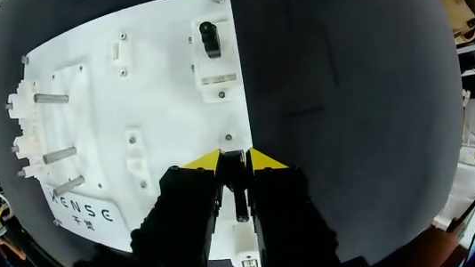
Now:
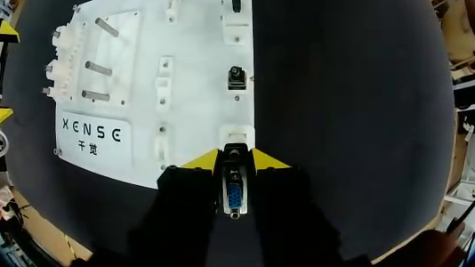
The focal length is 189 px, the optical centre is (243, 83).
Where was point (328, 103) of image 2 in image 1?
[347, 152]
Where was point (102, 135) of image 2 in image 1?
[93, 214]
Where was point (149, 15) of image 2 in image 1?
[98, 66]
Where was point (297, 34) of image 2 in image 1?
[305, 67]
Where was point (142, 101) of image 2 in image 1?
[121, 183]
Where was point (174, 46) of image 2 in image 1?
[137, 113]
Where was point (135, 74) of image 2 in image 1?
[102, 151]
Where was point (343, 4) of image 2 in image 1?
[358, 10]
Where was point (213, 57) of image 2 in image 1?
[193, 124]
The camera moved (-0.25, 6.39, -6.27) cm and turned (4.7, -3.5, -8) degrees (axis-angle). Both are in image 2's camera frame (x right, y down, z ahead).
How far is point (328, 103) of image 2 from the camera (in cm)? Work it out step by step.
Same point in image 1: (347, 152)
Lens distortion: too large to triangulate
Depth by eye: about 19.4 cm
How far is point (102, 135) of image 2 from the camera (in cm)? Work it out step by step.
Same point in image 1: (93, 214)
Lens distortion: too large to triangulate
Depth by eye: about 17.7 cm
